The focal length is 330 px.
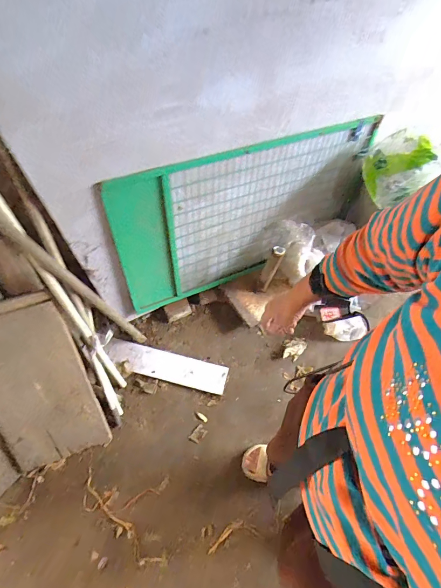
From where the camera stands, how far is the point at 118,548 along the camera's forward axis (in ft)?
3.534

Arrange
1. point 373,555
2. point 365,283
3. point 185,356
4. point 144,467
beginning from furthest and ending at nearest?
point 185,356 → point 144,467 → point 365,283 → point 373,555

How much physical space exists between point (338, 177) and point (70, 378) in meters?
1.254

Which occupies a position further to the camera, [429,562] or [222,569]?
[222,569]

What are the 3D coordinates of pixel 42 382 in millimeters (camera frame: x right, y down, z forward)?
(-587, 293, 1095)

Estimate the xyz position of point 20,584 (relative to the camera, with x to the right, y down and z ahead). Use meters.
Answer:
(-0.611, 0.886, 1.012)

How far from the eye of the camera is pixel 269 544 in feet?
3.482

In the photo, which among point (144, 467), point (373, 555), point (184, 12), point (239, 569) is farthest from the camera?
point (144, 467)

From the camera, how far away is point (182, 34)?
0.951 metres

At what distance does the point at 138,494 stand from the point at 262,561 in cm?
45.5

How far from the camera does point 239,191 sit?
46.41 inches

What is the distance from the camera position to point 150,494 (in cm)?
115.1

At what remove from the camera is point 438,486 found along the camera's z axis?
203 millimetres

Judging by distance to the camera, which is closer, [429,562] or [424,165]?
[429,562]

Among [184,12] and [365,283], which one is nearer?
[365,283]

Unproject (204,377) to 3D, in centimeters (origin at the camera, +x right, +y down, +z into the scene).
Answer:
(-6.6, 33.2, 132.3)

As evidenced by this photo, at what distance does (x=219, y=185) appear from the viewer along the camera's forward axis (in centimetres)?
111.8

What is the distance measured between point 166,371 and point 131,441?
280 millimetres

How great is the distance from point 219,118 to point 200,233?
0.384 metres

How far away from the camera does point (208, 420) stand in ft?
4.122

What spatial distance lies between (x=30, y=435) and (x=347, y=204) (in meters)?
1.490

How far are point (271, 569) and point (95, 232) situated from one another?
3.883ft

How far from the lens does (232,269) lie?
57.02 inches
